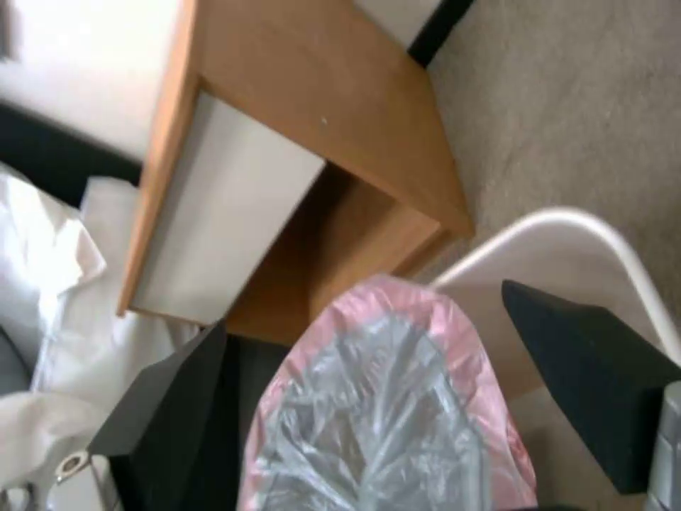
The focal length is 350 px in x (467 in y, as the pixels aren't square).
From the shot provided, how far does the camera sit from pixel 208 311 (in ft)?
1.94

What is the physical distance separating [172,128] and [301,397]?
0.720 feet

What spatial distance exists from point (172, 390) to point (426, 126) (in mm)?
563

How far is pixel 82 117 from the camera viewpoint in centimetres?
68.8

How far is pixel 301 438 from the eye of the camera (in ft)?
0.82

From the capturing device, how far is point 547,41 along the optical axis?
0.50 metres

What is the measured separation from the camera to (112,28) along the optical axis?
586 millimetres

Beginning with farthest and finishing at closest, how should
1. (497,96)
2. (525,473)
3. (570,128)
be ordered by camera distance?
(497,96) > (570,128) > (525,473)

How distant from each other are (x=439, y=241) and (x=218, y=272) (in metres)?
0.34

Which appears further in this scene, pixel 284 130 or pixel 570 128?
pixel 570 128

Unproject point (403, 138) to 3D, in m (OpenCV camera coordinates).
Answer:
(0.093, -0.132, 0.512)

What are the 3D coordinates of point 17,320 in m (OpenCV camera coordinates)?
(-0.598, 0.088, 0.628)

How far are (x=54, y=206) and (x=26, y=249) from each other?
73mm

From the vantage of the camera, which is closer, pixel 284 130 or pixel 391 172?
pixel 284 130

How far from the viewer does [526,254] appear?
22.2cm

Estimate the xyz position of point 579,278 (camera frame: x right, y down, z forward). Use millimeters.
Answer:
(160, 11, 230)

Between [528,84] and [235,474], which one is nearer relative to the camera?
[528,84]

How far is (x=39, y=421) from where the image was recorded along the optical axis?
435 millimetres

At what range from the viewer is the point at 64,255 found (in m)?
0.60

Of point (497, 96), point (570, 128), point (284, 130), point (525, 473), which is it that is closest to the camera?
point (525, 473)

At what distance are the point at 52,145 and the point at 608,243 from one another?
88.8 centimetres

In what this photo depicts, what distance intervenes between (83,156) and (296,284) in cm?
48.6

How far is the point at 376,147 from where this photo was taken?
0.45m
